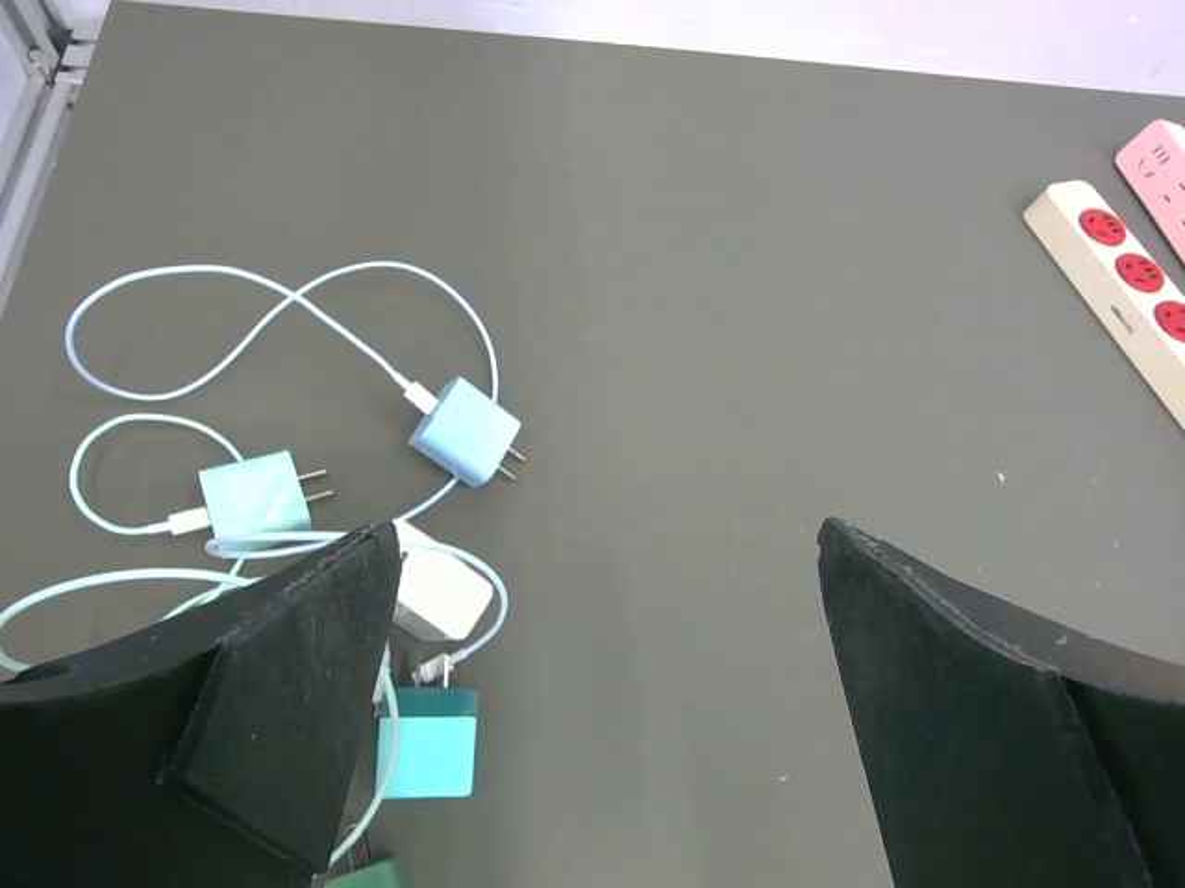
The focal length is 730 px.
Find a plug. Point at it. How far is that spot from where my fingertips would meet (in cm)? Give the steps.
Where the fingertips would meet: at (606, 538), depth ≈ 14.9 cm
Plug: at (467, 433), depth ≈ 36.7 cm
Forward = object depth - fingertip depth = 36.7 - 14.9 = 21.8 cm
Right of the fingertips ≈ -6.9 cm
Down from the fingertips ≈ -2.5 cm
Straight-line distance = √(forward² + right² + down²) = √(21.8² + (-6.9)² + (-2.5)²) = 23.0 cm
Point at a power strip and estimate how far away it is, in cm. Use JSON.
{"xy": [1124, 287], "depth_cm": 51.1}
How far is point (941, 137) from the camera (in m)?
0.60
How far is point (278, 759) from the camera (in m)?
0.10
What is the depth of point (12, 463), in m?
0.36
